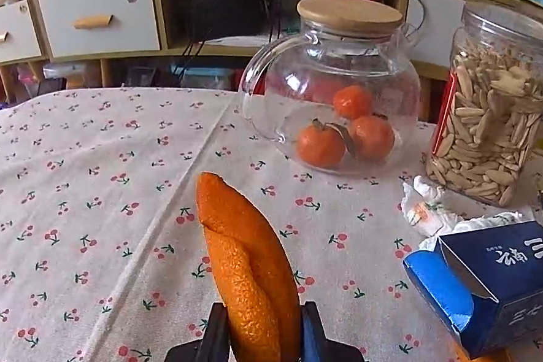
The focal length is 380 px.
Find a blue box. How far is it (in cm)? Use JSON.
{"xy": [498, 286], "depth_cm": 16.1}
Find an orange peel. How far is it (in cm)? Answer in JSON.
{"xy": [249, 264], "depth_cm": 11.5}
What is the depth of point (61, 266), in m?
0.24
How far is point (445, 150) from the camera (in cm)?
28.2
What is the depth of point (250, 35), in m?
0.82
